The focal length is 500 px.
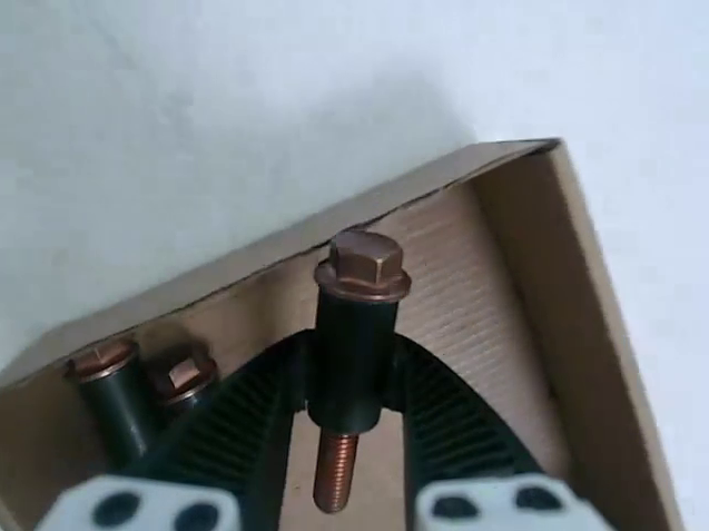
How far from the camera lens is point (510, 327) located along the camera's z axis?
19.3cm

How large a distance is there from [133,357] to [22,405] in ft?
0.14

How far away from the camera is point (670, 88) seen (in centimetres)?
18.2

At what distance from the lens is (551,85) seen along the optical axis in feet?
0.57

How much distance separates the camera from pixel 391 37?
0.16 meters

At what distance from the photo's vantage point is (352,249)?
11.1 cm

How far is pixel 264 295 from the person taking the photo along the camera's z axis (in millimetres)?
177

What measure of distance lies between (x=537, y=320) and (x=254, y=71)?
0.427ft

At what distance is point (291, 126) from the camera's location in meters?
0.16

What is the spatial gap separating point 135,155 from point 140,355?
0.07m

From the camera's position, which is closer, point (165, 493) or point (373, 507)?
point (165, 493)

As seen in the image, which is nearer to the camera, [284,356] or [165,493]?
[165,493]

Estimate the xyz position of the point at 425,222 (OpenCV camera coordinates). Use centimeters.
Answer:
(2.6, -1.6, 17.9)

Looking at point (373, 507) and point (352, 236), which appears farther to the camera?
point (373, 507)

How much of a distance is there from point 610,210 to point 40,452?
0.711 ft

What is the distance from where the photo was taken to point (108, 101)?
0.15 metres

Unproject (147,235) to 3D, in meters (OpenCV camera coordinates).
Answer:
(-0.065, -0.009, 0.160)

